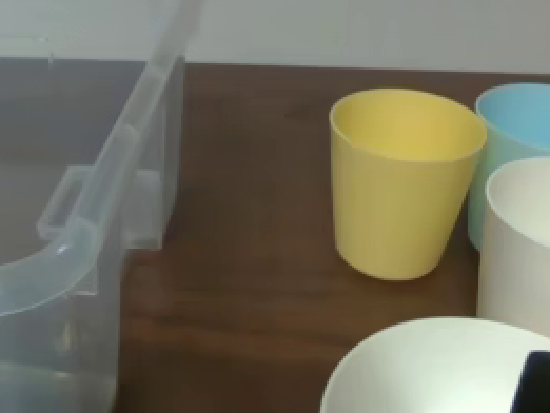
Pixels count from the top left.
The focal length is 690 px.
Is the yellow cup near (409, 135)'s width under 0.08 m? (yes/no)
yes
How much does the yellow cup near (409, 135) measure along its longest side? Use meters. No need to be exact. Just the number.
0.10
